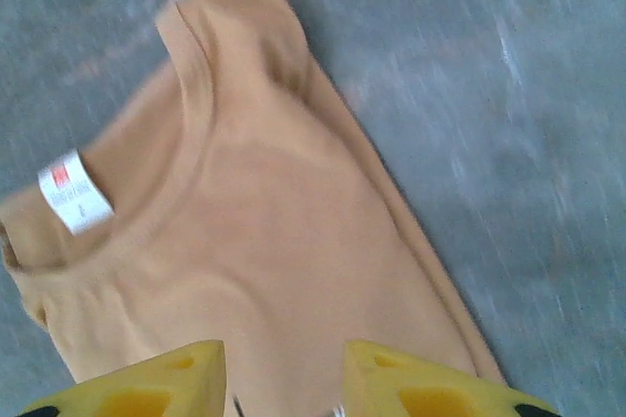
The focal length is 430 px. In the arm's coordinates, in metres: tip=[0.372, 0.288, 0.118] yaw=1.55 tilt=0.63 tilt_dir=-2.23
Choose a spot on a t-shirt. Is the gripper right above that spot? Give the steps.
T-shirt: pixel (263, 233)
Where the gripper would land: (394, 269)
Gap right in the image ≈ -0.057 m
Gap up in the image ≈ 0.010 m
Image right, in the arm's axes = (cos(yaw), sin(yaw)) = (cos(1.55), sin(1.55)) = (0.021, 1.000)
Image up, in the arm's axes = (-sin(yaw), cos(yaw)) = (-1.000, 0.021)
Move = gap right × image right + gap up × image up = -0.057 × (0.021, 1.000) + 0.010 × (-1.000, 0.021) = (-0.011, -0.057) m
Target = tip + move = (0.372, 0.288) + (-0.011, -0.057) = (0.361, 0.231) m
Distance to move = √((-0.011)² + (-0.057)²) = 0.058 m
Lined up (within 0.02 m)? 0.058 ≥ 0.02, so no
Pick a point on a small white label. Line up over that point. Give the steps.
Small white label: pixel (70, 191)
Where the gripper would land: (394, 269)
Gap right in the image ≈ -0.153 m
Gap up in the image ≈ 0.027 m
Image right, in the arm's axes = (cos(yaw), sin(yaw)) = (cos(1.55), sin(1.55)) = (0.021, 1.000)
Image up, in the arm's axes = (-sin(yaw), cos(yaw)) = (-1.000, 0.021)
Move = gap right × image right + gap up × image up = -0.153 × (0.021, 1.000) + 0.027 × (-1.000, 0.021) = (-0.030, -0.152) m
Target = tip + move = (0.372, 0.288) + (-0.030, -0.152) = (0.342, 0.136) m
Distance to move = √((-0.030)² + (-0.152)²) = 0.155 m
Already lined up (within 0.02 m)? 0.155 ≥ 0.02, so no
